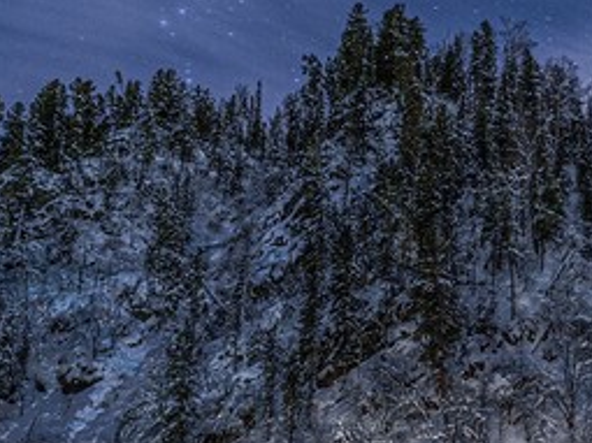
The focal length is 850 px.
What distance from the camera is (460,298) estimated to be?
6534 centimetres

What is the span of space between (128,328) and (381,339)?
28.5 m

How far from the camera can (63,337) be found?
83290 millimetres

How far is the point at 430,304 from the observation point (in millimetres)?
60698

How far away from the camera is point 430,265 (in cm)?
6208

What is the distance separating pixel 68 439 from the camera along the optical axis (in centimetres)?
7256

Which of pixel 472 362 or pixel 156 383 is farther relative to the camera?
pixel 156 383

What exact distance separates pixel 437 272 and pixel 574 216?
65.3 ft

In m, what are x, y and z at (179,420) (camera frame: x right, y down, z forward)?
(-8.17, 14.73, 63.02)

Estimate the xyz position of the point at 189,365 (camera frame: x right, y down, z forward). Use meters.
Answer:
(-8.00, 11.43, 67.79)

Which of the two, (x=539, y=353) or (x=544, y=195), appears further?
(x=544, y=195)

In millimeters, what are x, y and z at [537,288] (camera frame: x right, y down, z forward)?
(19268, 5339, 65059)

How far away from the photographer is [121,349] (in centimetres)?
8052

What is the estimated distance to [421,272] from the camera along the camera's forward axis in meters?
65.7

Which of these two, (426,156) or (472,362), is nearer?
(472,362)

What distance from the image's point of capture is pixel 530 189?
7407 centimetres

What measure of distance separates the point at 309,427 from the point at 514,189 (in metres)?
28.2

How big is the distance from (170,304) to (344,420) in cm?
2800

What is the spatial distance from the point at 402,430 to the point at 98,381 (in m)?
31.9

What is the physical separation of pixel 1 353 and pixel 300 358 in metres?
30.5

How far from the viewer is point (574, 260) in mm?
67618
